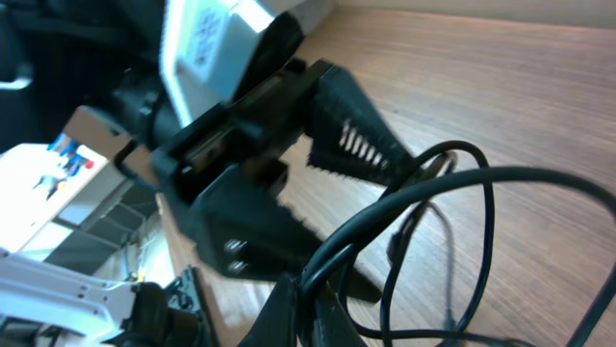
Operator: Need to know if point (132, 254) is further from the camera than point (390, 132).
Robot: Yes
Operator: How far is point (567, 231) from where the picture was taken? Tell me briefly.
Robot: 332 mm, roughly.
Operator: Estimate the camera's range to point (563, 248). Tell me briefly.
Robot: I'd estimate 326 mm.
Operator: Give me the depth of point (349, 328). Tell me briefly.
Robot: The camera is 62 mm from point (349, 328).
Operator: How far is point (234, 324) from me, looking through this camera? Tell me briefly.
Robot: Point (234, 324) sits about 512 mm away.
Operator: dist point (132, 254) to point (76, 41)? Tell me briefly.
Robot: I get 2622 mm.
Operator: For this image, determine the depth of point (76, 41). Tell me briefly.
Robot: About 158 mm.
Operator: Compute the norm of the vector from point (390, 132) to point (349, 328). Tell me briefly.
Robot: They're about 116 mm apart.
